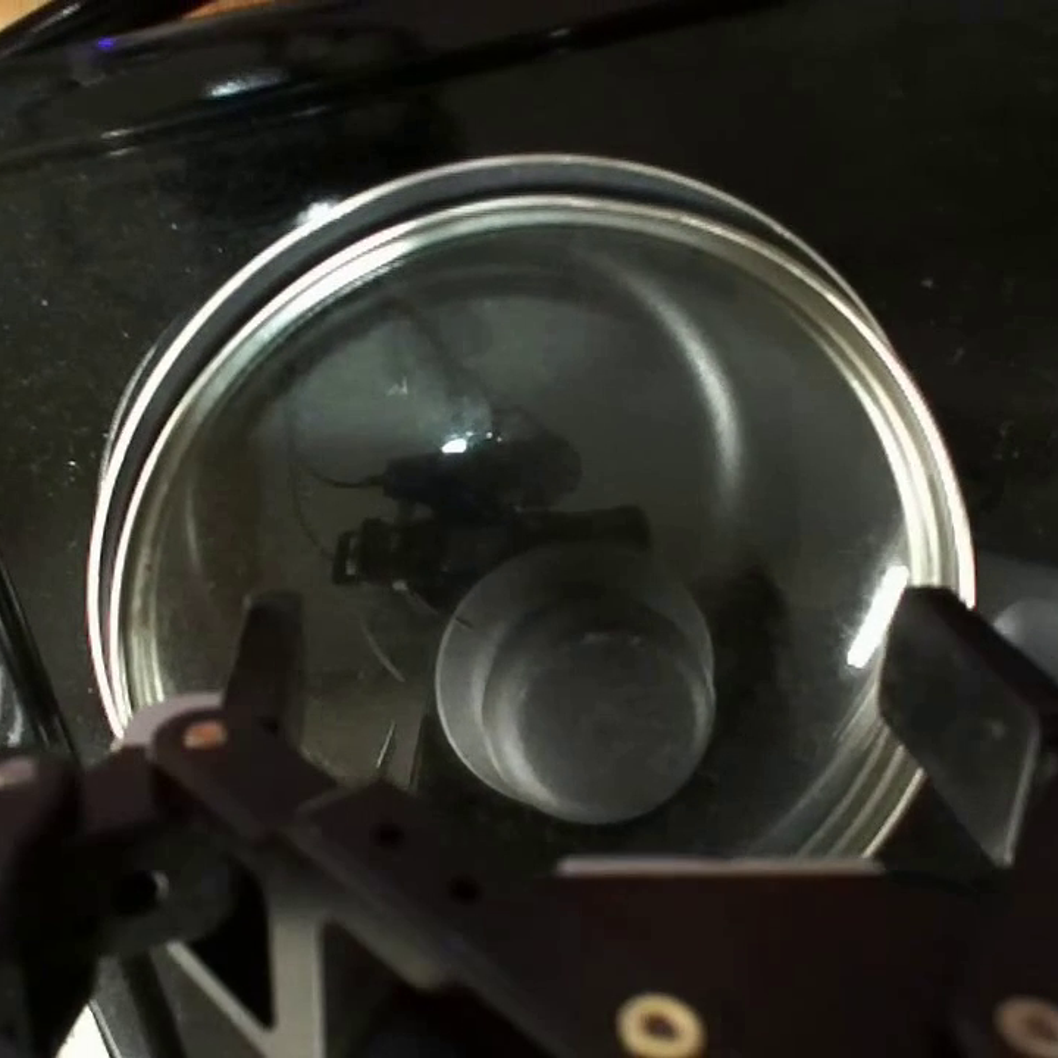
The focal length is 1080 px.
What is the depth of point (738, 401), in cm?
29.3
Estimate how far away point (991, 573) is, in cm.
27.0
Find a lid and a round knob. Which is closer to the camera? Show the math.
Lid: pixel (805, 366), depth ≈ 25.7 cm
Round knob: pixel (594, 704), depth ≈ 19.4 cm
Compare the depths: 19.4 < 25.7
Closer to the camera: round knob
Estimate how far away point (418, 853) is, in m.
0.089
